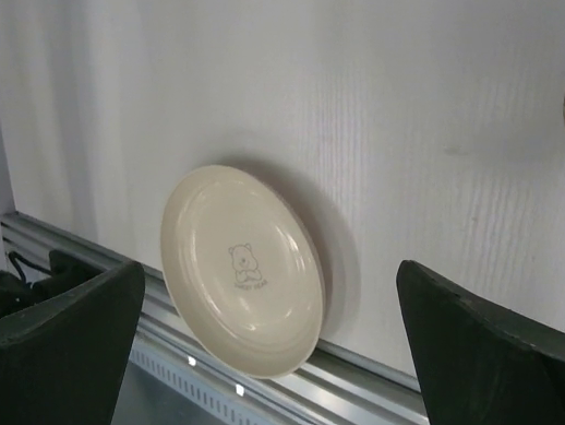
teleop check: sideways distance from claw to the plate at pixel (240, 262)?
My estimate is 3.4 cm to the left.
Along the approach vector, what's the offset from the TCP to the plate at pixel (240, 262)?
Around 14.4 cm to go.
